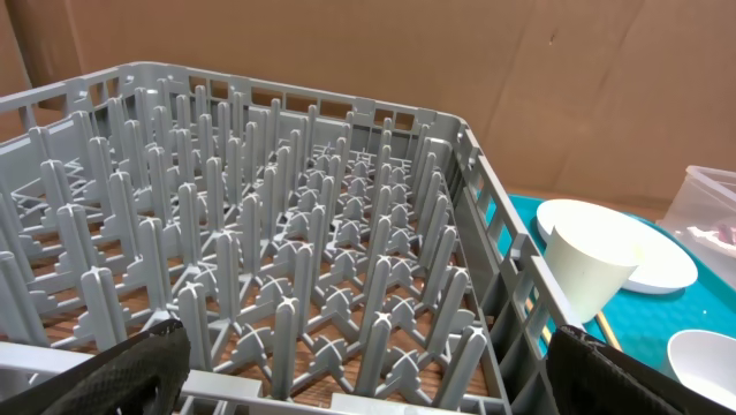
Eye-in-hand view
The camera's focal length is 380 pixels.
Roughly how far is the point at (415, 68) from the cup seen at (587, 268) in the actual scene in cm? Digits only.
Answer: 37.3
What's the straight distance from the point at (670, 246) over to the point at (42, 357) in cm? Digits only.
Answer: 61.1
how far away is the point at (670, 246) from the camera in this shot
Measure in cm. Digits only.
Answer: 47.2
Compute the depth of the point at (415, 68) in camera coordinates. Measure in cm. Digits only.
Answer: 55.4
the depth at the cup seen at (587, 268) in cm? Digits only.
Answer: 30.8
Tell me whether the point at (42, 357) is closer to the camera than the point at (71, 179).
Answer: yep
How far into the scene is the point at (100, 40), counting from the camera in cm? Digits only.
Answer: 57.8
Would you say the point at (67, 214) is behind the point at (426, 95), depth-wise, from the camera's view?
Answer: nope
